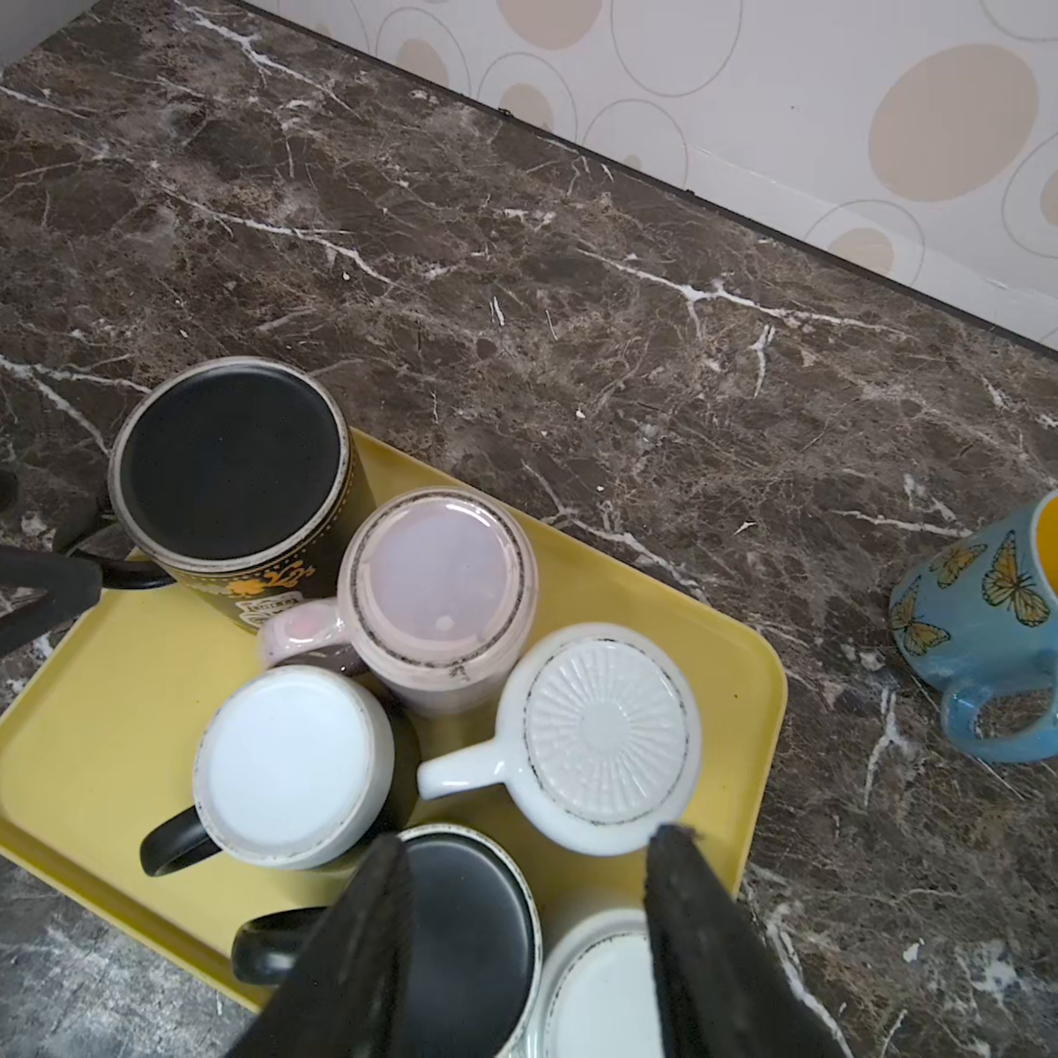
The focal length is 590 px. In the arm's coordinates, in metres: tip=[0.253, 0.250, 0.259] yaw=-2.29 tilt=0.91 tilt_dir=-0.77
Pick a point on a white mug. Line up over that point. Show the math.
White mug: at (601, 990)
Where the gripper would land: (497, 839)
Gap right in the picture: about 0.041 m
Gap up in the picture: about -0.049 m
Picture right, in the arm's axes = (cos(yaw), sin(yaw)) = (cos(-2.29), sin(-2.29)) = (-0.659, -0.752)
Picture up, in the arm's axes = (-sin(yaw), cos(yaw)) = (0.752, -0.659)
Move = gap right * picture right + gap up * picture up = 0.041 * (-0.659, -0.752) + (-0.049) * (0.752, -0.659) = (-0.064, 0.001) m
New position = tip + move = (0.253, 0.250) + (-0.064, 0.001) = (0.189, 0.251) m
Length of the move = sqrt((-0.064)^2 + 0.001^2) = 0.064 m
Lined up already (within 0.02 m)? 0.064 >= 0.02, so no
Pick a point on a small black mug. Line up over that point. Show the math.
Small black mug: at (473, 915)
Where the gripper would land: (497, 839)
Gap right in the picture: about -0.009 m
Gap up in the picture: about -0.024 m
Picture right, in the arm's axes = (cos(yaw), sin(yaw)) = (cos(-2.29), sin(-2.29)) = (-0.659, -0.752)
Picture up, in the arm's axes = (-sin(yaw), cos(yaw)) = (0.752, -0.659)
Move = gap right * picture right + gap up * picture up = -0.009 * (-0.659, -0.752) + (-0.024) * (0.752, -0.659) = (-0.012, 0.023) m
New position = tip + move = (0.253, 0.250) + (-0.012, 0.023) = (0.241, 0.273) m
Length of the move = sqrt((-0.012)^2 + 0.023^2) = 0.026 m
Lined up already (within 0.02 m)? 0.026 >= 0.02, so no
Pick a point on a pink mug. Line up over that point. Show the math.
Pink mug: at (436, 587)
Where the gripper would land: (497, 839)
Gap right in the picture: about -0.028 m
Gap up in the picture: about 0.088 m
Picture right, in the arm's axes = (cos(yaw), sin(yaw)) = (cos(-2.29), sin(-2.29)) = (-0.659, -0.752)
Picture up, in the arm's axes = (-sin(yaw), cos(yaw)) = (0.752, -0.659)
Move = gap right * picture right + gap up * picture up = -0.028 * (-0.659, -0.752) + 0.088 * (0.752, -0.659) = (0.085, -0.037) m
New position = tip + move = (0.253, 0.250) + (0.085, -0.037) = (0.338, 0.213) m
Length of the move = sqrt(0.085^2 + (-0.037)^2) = 0.093 m
Lined up already (within 0.02 m)? 0.093 >= 0.02, so no
